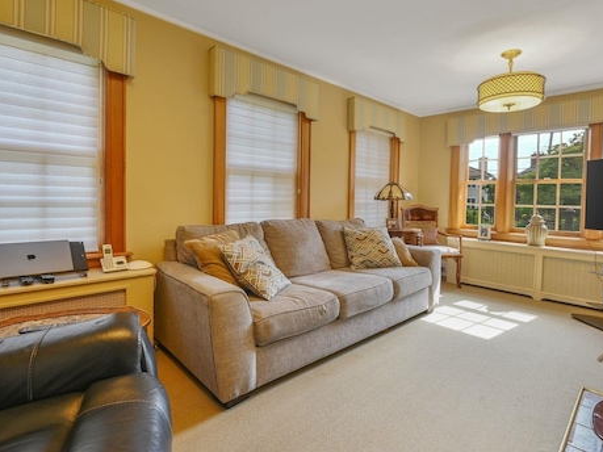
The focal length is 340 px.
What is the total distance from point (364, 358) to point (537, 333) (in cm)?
165

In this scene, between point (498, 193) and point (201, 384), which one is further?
point (498, 193)

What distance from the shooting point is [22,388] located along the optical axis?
1.22 m

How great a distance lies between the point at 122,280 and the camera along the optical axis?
7.24ft

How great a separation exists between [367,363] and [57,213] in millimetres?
2299

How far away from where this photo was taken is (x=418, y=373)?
89.3 inches

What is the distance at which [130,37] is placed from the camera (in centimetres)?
232

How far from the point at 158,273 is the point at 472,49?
3.15m

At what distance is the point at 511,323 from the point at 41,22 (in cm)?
424

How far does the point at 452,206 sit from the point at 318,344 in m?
3.43

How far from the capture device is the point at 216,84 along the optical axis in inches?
108

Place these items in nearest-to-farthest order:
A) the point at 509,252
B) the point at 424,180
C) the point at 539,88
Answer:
the point at 539,88, the point at 509,252, the point at 424,180

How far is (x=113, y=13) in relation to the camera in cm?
224

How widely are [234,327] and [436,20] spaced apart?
2535 mm

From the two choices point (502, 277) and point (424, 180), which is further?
point (424, 180)

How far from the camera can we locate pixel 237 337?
1.87 meters

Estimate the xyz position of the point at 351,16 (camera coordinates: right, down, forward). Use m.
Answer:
(0.37, -1.55, 2.39)

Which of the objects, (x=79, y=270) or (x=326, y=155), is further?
(x=326, y=155)

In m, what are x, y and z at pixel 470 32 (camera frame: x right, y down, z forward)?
(1.34, -1.53, 2.53)

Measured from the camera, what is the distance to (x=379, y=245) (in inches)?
130

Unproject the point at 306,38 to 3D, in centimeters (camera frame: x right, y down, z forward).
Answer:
(5, -159, 277)

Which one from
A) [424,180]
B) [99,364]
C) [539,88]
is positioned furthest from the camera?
[424,180]

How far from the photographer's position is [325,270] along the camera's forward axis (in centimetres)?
318
